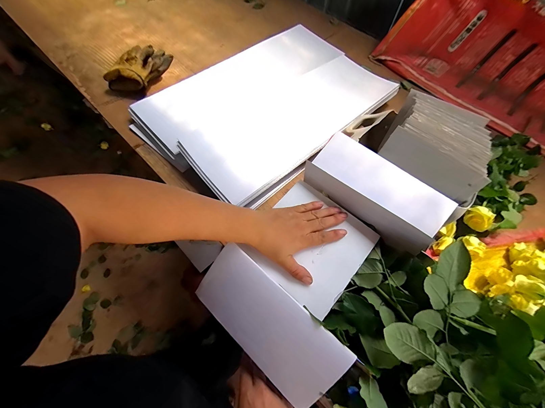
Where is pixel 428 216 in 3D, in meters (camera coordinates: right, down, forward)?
(0.224, 0.018, 0.343)

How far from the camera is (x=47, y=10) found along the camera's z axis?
83.4 cm

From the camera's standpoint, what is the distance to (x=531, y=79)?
0.776 meters

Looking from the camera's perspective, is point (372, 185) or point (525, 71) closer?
point (372, 185)

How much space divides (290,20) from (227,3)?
25.6 cm

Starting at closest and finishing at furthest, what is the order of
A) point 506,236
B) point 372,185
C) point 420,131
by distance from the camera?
point 372,185 → point 420,131 → point 506,236

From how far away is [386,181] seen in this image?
36.8 cm

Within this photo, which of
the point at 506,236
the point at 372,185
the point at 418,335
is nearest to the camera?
the point at 418,335

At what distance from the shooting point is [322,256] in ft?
1.154

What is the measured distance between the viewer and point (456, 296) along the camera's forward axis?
0.309m

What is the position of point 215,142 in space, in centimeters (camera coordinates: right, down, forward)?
(-13.2, -14.5, 55.9)

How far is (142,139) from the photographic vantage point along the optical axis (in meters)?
0.628

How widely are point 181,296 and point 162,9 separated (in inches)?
48.89

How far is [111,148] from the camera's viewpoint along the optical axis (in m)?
1.658

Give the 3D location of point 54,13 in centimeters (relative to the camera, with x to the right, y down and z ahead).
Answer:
(-75.7, -66.2, 83.1)

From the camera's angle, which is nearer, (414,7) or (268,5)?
(414,7)

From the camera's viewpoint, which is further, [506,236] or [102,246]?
[102,246]

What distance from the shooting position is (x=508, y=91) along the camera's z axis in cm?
77.2

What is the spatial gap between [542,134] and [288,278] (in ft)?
2.885

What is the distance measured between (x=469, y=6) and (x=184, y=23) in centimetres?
95.4

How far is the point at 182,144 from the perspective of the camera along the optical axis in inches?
21.47

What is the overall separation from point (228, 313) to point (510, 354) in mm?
334

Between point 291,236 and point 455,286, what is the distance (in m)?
0.219
